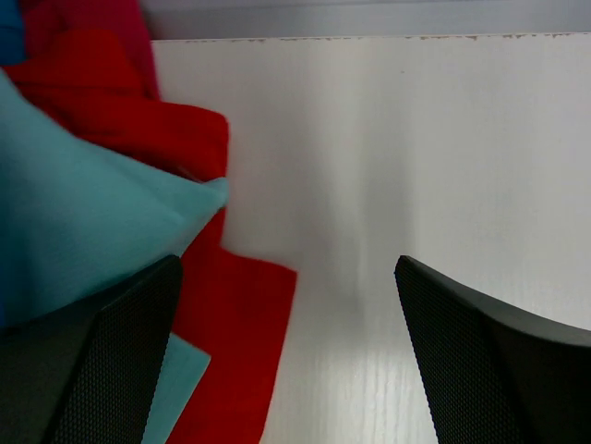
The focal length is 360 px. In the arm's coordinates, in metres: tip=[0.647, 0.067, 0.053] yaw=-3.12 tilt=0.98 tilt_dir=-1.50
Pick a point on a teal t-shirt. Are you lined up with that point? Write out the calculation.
Teal t-shirt: at (83, 222)
Spot straight below the gripper: (293, 267)
Error right in the image ≈ -0.059 m
Error up in the image ≈ 0.015 m
Image right, in the arm's axes = (cos(yaw), sin(yaw)) = (cos(-3.12), sin(-3.12)) = (-1.000, -0.022)
Image up, in the arm's axes = (-sin(yaw), cos(yaw)) = (0.022, -1.000)
Move = error right × image right + error up × image up = -0.059 × (-1.000, -0.022) + 0.015 × (0.022, -1.000) = (0.059, -0.014) m
Target = tip + move = (0.647, 0.067) + (0.059, -0.014) = (0.706, 0.053) m
Distance to move = √(0.059² + (-0.014)²) = 0.061 m
Lined up (within 0.02 m)? 0.061 ≥ 0.02, so no
